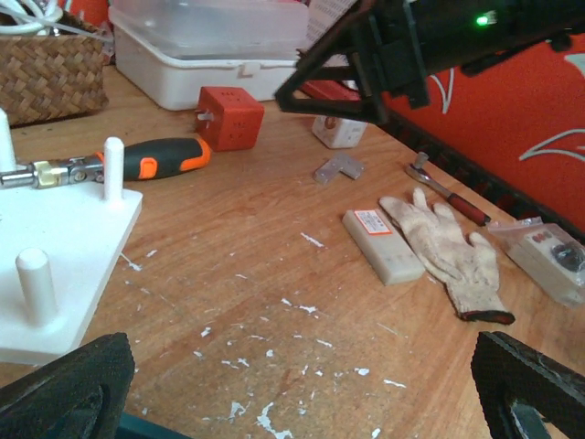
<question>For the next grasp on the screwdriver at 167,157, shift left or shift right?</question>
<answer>Left.</answer>
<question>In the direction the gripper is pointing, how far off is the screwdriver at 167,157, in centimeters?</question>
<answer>Around 27.2 centimeters.</answer>
